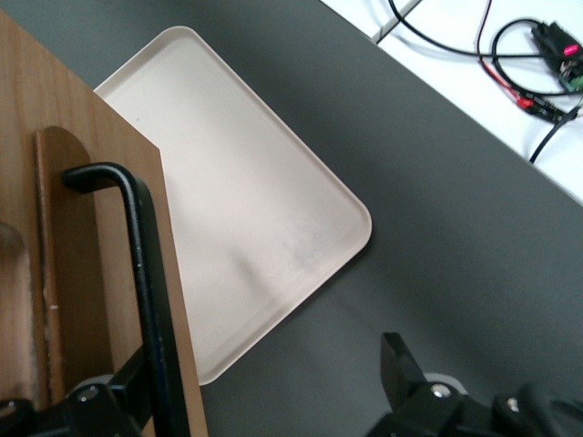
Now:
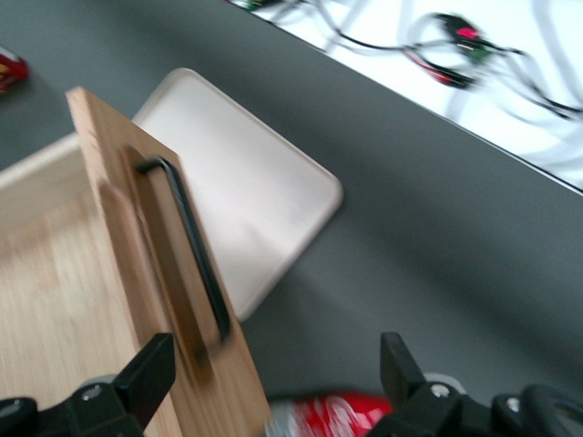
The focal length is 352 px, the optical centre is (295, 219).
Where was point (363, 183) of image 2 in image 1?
[403, 224]
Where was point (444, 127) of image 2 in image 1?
[521, 170]
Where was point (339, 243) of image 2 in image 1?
[360, 301]
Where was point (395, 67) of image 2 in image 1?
[466, 79]
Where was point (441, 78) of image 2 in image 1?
[524, 104]
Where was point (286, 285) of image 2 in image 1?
[278, 347]
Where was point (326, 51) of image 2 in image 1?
[379, 42]
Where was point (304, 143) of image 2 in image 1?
[331, 156]
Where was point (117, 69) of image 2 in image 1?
[95, 12]
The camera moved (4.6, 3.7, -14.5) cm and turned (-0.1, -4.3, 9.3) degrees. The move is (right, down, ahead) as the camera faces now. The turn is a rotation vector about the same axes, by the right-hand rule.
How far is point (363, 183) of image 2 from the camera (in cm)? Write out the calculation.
Same point in image 1: (403, 224)
Lens distortion: small
With the camera's turn undone = (403, 224) rotated by (0.1, 4.3, -9.3) degrees = (432, 203)
Shift in x = 432 - 363 = 69 px
Pixels from centre = 432 - 295 = 137 px
Depth = (focal length * move right - pixels from centre * move ahead) / shift = (352 * 4.6 - 137 * (-14.5)) / 69 = (1619.2 - (-1986.5)) / 69 = 3605.7 / 69 = 52.3 cm
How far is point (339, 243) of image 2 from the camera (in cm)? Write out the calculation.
Same point in image 1: (360, 301)
Lens distortion: small
With the camera's turn undone = (360, 301) rotated by (0.1, 4.3, -9.3) degrees = (400, 288)
Shift in x = 400 - 339 = 61 px
Pixels from centre = 400 - 295 = 105 px
Depth = (focal length * move right - pixels from centre * move ahead) / shift = (352 * 4.6 - 105 * (-14.5)) / 61 = (1619.2 - (-1522.5)) / 61 = 3141.7 / 61 = 51.5 cm
